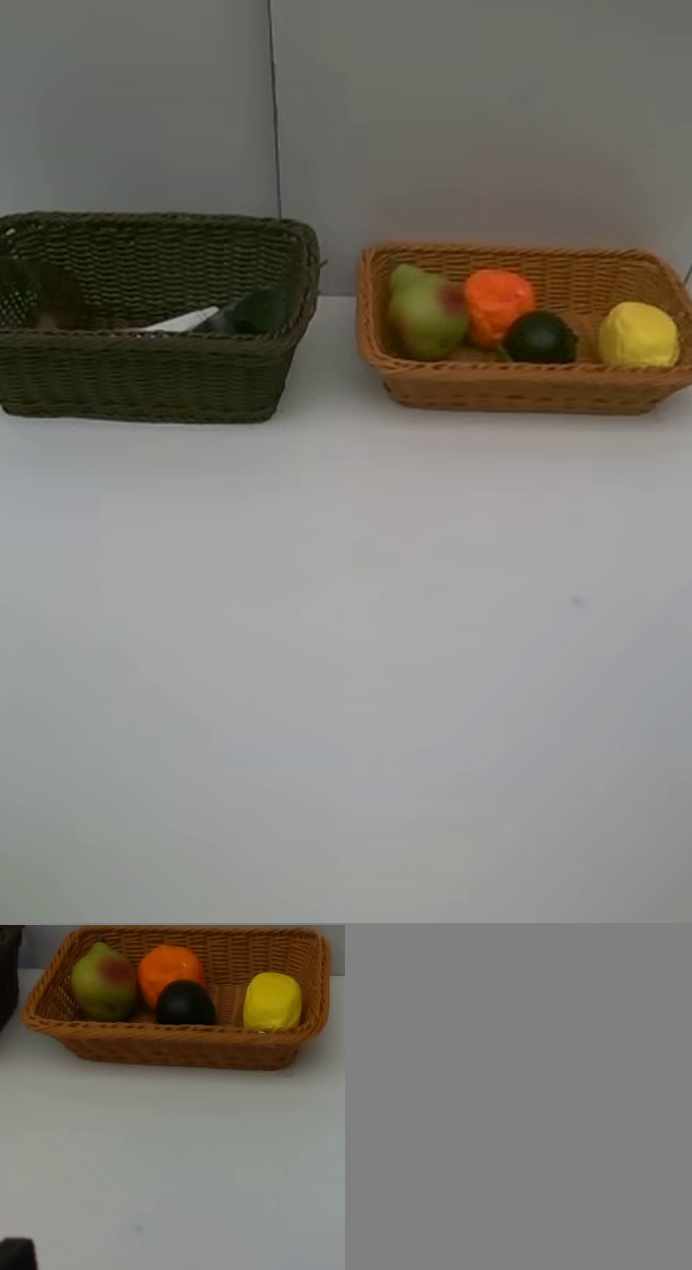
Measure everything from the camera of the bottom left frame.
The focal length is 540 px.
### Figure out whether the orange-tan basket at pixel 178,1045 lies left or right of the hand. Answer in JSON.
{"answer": "left"}

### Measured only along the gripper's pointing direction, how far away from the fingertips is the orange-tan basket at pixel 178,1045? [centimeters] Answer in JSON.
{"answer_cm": 40.5}

